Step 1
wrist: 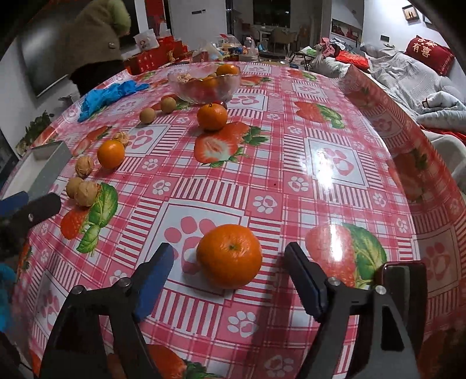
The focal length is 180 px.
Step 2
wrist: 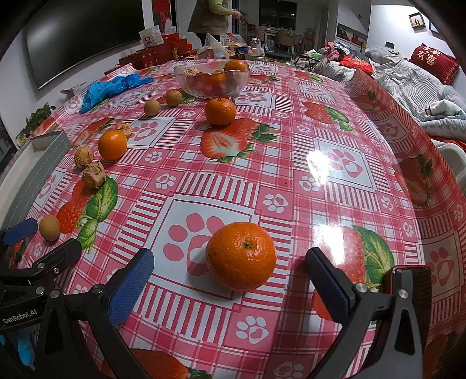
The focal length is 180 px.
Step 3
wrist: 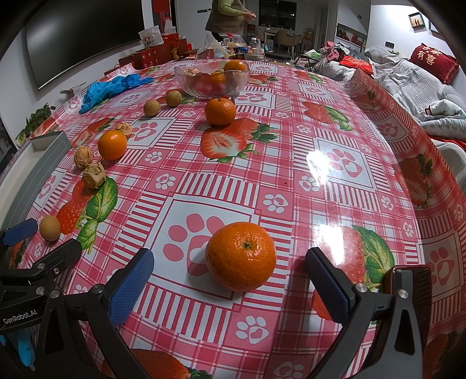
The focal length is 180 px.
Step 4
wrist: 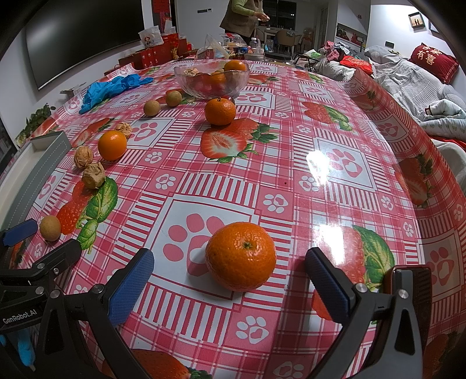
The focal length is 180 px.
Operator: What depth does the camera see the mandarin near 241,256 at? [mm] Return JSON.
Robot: {"estimate_mm": 82}
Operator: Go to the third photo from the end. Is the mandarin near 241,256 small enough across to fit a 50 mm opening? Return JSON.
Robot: {"estimate": true}
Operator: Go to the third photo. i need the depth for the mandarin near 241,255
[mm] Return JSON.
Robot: {"estimate_mm": 82}
